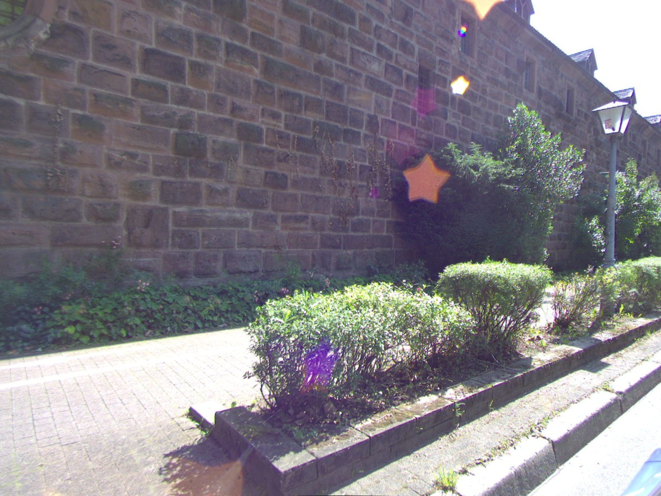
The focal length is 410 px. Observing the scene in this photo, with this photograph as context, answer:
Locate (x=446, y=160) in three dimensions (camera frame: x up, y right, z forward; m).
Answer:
(2.03, 2.82, 9.84)

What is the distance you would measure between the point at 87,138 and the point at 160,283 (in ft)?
7.66

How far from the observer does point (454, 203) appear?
1040 centimetres

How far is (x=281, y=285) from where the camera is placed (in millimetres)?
6753

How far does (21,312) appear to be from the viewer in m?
5.19

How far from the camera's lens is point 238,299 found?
21.2ft

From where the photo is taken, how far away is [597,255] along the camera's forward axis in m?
16.3

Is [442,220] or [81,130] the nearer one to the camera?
[81,130]

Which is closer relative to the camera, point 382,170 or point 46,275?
point 46,275

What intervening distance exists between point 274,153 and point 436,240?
18.3 feet

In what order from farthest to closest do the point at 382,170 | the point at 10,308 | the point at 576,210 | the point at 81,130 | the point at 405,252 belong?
the point at 576,210, the point at 405,252, the point at 382,170, the point at 81,130, the point at 10,308

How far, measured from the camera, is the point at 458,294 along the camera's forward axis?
4366mm

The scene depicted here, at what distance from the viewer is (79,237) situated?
6.15 m

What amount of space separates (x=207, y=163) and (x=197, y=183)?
427 millimetres

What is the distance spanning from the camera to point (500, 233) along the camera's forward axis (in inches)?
420

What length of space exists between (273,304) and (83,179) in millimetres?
3317

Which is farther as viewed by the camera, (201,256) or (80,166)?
(201,256)

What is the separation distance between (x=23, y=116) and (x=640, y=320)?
917cm

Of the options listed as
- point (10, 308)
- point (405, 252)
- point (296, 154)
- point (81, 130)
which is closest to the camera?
point (10, 308)

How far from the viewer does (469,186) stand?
1035 cm

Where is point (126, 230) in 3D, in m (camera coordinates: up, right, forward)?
(0.26, -3.21, 6.57)

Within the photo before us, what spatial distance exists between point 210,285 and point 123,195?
6.51ft

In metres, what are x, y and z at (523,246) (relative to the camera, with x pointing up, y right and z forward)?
(0.04, 5.46, 11.45)
